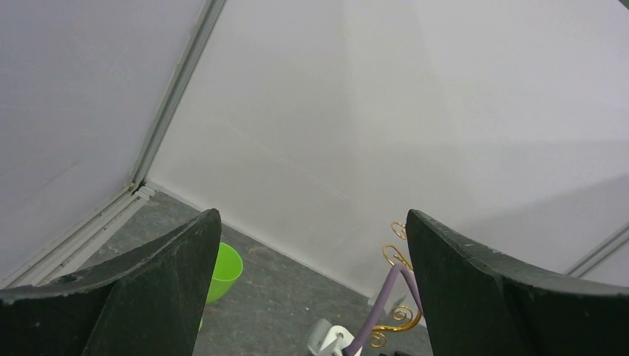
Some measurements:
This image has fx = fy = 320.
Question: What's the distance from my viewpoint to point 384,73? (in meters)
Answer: 0.734 meters from the camera.

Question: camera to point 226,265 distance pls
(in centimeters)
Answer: Point 226,265 sits about 56.5 centimeters away.

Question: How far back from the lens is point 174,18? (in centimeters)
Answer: About 56.5 centimeters from the camera.

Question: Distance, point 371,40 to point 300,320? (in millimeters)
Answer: I'd say 658 millimeters.

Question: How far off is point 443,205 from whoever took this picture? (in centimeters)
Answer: Point 443,205 sits about 87.4 centimeters away.

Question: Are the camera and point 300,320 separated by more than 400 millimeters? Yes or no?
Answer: Yes.

